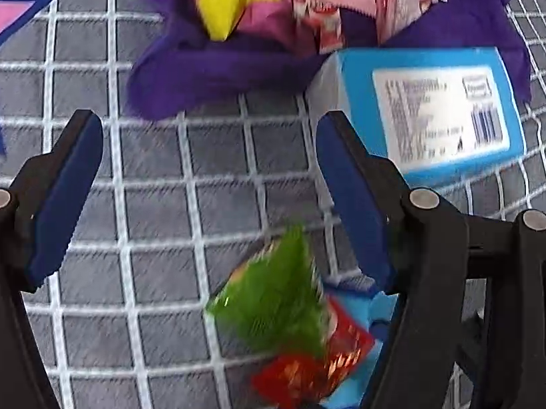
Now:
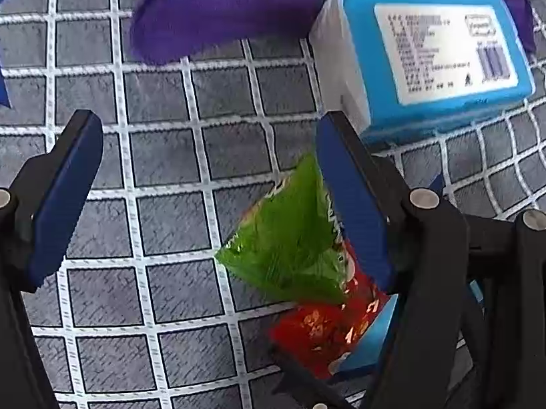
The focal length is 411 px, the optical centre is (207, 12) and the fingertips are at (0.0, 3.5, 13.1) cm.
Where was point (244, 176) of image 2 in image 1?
[234, 234]
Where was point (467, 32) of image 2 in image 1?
[463, 95]
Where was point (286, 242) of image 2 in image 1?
[271, 299]
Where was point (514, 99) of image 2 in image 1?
[505, 158]
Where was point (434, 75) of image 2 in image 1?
[427, 142]
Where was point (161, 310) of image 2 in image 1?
[151, 355]
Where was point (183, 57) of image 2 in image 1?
[179, 113]
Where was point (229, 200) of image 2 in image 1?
[219, 257]
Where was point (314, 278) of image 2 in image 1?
[296, 335]
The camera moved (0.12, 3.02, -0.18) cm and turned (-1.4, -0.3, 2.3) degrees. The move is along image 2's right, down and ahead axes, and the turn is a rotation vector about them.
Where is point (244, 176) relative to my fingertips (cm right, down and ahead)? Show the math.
Same point in image 1: (234, 234)
Lens distortion: too large to triangulate
Estimated depth ≈ 22.2 cm
Right of the camera ≈ 2.1 cm
Down from the camera ≈ 9.4 cm
Offset = (right, down, depth) − fingertips = (2.1, 9.4, 22.2) − (0.0, 3.5, 13.1) = (2.1, 5.9, 9.1) cm
Is that point where the fingertips would close? no
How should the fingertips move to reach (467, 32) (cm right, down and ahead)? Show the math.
Same point in image 1: (463, 95)
Lens distortion: too large to triangulate
Estimated depth ≈ 23.4 cm
Right of the camera ≈ 17.3 cm
Down from the camera ≈ 1.3 cm
Offset = (right, down, depth) − fingertips = (17.3, 1.3, 23.4) − (0.0, 3.5, 13.1) = (17.3, -2.2, 10.3) cm
Is that point where the fingertips would close? no
